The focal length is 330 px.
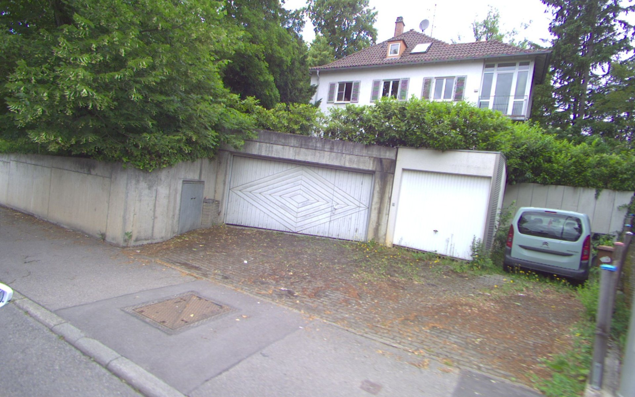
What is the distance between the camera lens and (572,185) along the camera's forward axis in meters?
12.7

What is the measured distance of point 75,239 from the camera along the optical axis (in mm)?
6790

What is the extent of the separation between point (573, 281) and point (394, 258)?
426 centimetres

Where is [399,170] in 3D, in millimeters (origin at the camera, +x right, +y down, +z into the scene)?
(2397, -1058, 9732)

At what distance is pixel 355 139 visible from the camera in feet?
32.3

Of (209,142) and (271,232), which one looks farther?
(271,232)

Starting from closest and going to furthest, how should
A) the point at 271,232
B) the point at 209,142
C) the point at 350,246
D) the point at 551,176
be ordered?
the point at 209,142
the point at 350,246
the point at 271,232
the point at 551,176

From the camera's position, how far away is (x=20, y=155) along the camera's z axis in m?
8.65

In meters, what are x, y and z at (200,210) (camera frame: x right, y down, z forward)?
(-3.20, 0.07, 8.80)

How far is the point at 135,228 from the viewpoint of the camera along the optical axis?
638 centimetres

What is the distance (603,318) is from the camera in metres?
4.22

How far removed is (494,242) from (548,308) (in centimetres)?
486

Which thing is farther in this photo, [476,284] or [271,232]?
[271,232]

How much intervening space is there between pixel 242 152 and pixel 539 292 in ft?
26.9

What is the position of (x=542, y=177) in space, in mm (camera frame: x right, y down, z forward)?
(8669, -1121, 12670)

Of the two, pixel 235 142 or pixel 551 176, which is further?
pixel 551 176

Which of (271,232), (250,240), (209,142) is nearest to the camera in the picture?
(209,142)

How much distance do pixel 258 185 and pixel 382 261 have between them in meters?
4.51

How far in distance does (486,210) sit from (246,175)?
273 inches

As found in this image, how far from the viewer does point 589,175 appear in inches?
468

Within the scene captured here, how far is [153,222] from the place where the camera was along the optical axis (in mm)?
6698

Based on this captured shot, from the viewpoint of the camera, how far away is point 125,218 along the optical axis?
20.4ft

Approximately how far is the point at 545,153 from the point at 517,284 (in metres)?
7.81
